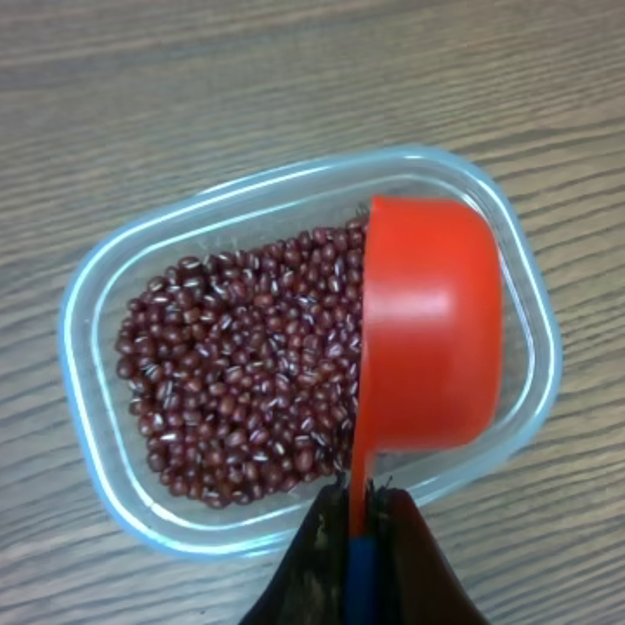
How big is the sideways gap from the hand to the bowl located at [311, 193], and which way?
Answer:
In the left-right direction, the bowl located at [311, 193] is displaced from the claw by 2.4 centimetres to the left.
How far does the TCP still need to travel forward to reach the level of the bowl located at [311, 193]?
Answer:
Looking down the gripper's axis, the fingertips are behind the bowl located at [311, 193] by 12.3 centimetres.
